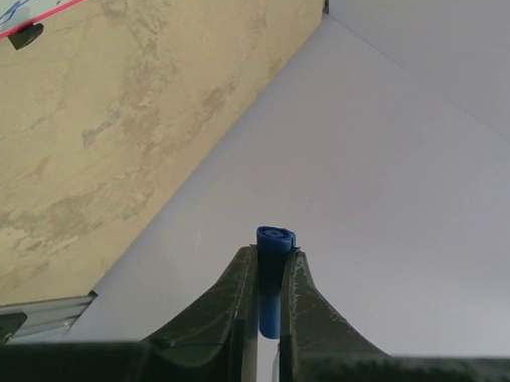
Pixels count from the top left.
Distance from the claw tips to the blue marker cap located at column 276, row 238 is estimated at 2 cm.
